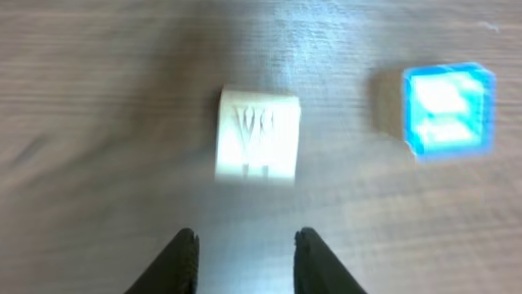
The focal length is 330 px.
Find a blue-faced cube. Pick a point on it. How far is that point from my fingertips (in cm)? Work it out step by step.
Where the fingertips would meet: at (238, 246), depth ≈ 9.5 cm
Blue-faced cube: at (448, 116), depth ≈ 12.2 cm
Ahead = object depth − fingertip depth = 12.2 − 9.5 = 2.7 cm
Right of the fingertips ≈ 7.8 cm
Down from the fingertips ≈ -3.8 cm
Straight-line distance = √(ahead² + right² + down²) = √(2.7² + 7.8² + (-3.8)²) = 9.1 cm
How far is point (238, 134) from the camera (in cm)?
12.3
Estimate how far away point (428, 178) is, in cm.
15.9
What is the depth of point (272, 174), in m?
0.127
